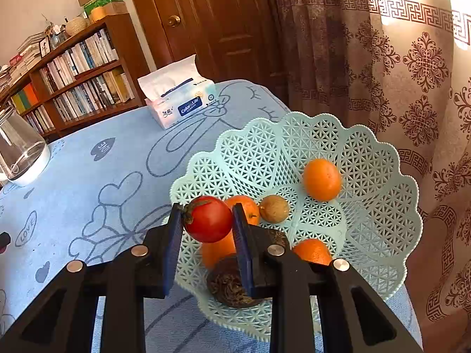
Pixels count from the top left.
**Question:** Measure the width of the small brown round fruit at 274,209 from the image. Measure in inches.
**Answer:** 1.1in

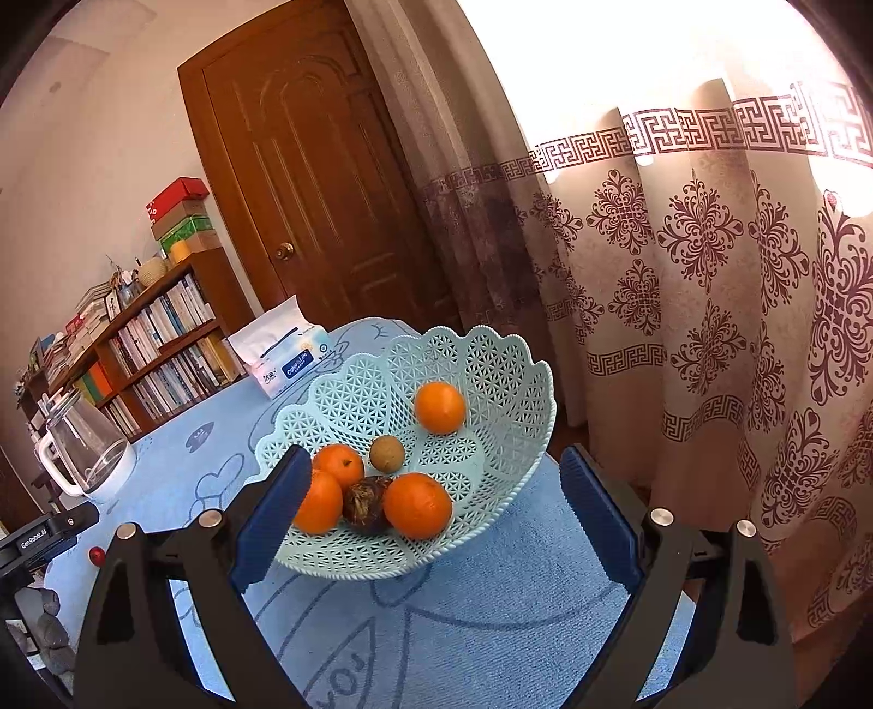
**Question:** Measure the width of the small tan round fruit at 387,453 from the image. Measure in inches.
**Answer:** 1.1in

